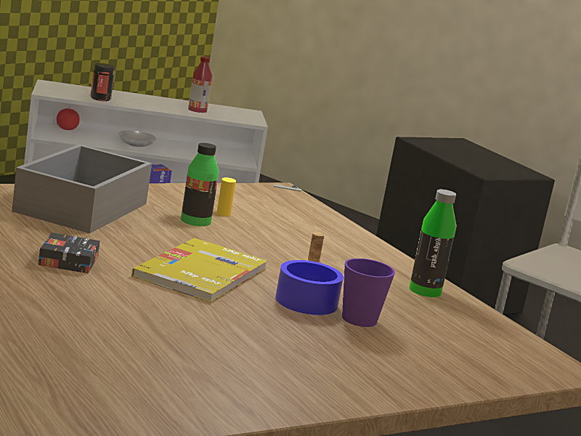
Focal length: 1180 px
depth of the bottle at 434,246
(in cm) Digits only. 183
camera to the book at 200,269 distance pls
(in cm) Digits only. 175
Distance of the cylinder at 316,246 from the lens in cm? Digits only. 191
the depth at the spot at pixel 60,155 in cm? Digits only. 200
